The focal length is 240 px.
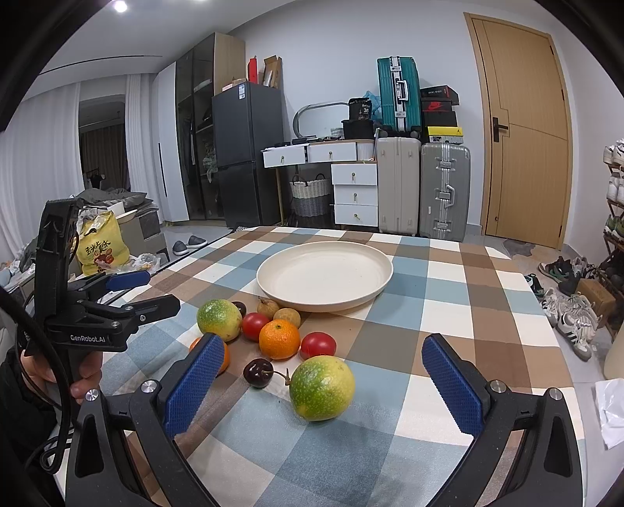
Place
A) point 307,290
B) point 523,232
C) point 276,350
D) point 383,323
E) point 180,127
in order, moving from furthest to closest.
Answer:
1. point 180,127
2. point 523,232
3. point 307,290
4. point 383,323
5. point 276,350

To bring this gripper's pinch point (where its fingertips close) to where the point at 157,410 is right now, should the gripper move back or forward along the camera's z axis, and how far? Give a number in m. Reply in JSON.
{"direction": "back", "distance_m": 0.075}

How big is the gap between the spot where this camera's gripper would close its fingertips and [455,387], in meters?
0.075

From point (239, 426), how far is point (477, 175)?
107.86 inches

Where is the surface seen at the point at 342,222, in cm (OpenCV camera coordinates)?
(16.4, -42.7, 212.1)

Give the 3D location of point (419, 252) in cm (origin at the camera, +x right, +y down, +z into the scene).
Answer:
(20.5, -3.7, 48.8)

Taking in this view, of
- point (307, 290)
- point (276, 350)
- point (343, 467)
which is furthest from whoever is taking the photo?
point (307, 290)

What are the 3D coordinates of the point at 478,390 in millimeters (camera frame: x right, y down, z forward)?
(53, 42, 62)

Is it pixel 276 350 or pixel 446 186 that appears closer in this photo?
pixel 276 350

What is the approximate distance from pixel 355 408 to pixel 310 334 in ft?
0.302

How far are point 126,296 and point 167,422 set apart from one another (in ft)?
1.689

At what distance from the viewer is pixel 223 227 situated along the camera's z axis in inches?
116.49

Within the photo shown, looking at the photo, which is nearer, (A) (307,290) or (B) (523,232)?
(A) (307,290)

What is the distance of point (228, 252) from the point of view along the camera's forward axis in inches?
22.30

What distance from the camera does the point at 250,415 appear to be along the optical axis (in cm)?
18.6

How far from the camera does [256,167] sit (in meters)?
2.309

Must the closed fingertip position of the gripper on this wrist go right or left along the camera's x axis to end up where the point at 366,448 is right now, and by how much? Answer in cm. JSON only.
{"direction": "right", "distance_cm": 3.4}

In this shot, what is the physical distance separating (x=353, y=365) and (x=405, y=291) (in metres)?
0.170

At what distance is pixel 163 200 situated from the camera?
3353 millimetres

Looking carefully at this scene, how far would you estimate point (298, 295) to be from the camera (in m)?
0.372

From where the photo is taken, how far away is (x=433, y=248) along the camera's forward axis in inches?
19.88

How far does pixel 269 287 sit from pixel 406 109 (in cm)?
179.2

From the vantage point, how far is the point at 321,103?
7.220 ft

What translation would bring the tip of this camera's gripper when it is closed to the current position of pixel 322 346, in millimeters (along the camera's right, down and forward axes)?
(-2, 41, 106)

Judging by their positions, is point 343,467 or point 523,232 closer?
point 343,467

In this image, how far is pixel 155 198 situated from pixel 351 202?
3.441 m

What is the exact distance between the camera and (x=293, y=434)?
0.170m
